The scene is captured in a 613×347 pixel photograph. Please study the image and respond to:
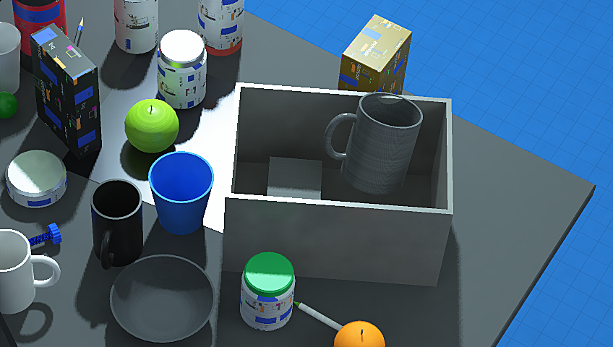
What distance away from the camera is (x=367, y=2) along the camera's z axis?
3759mm

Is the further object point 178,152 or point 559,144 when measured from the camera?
point 559,144

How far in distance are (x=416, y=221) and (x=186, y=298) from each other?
0.34 metres

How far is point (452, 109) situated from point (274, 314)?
5.023ft

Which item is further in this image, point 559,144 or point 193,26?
point 559,144

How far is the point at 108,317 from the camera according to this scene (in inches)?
84.89

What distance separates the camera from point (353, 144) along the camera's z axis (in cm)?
218.1

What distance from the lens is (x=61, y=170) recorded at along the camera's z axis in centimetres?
226.1

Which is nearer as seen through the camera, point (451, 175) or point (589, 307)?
point (451, 175)

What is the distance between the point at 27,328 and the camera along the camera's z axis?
7.012ft

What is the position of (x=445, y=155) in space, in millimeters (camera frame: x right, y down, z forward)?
(189, -25, 2166)

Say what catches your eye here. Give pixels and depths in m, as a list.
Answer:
- can (36,178): 2.249 m
- cup (181,186): 2.264 m

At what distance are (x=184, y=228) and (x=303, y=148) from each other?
21.2 cm

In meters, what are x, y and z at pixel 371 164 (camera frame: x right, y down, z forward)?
(0.088, -0.012, 2.170)

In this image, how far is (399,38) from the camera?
2279 mm

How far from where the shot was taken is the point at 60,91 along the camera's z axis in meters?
2.24

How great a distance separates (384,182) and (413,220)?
0.337ft

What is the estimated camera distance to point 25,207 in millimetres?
2260
